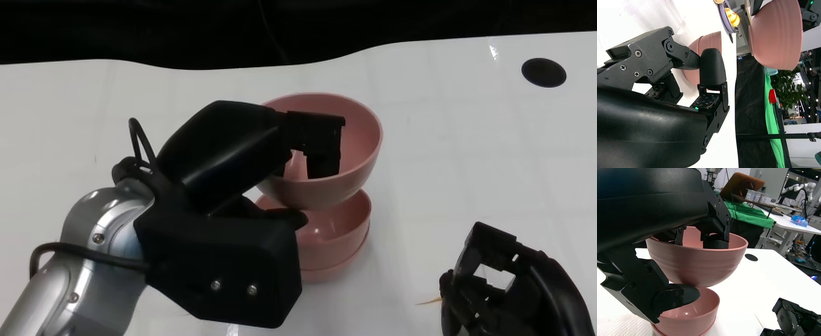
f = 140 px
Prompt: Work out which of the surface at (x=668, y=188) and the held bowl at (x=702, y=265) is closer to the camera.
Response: surface at (x=668, y=188)

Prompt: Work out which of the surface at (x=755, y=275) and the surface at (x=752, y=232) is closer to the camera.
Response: surface at (x=755, y=275)

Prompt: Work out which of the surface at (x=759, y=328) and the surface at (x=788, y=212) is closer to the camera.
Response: surface at (x=759, y=328)

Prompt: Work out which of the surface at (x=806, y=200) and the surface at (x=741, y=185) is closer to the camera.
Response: surface at (x=741, y=185)

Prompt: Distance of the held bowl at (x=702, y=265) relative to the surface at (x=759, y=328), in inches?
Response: 10.4

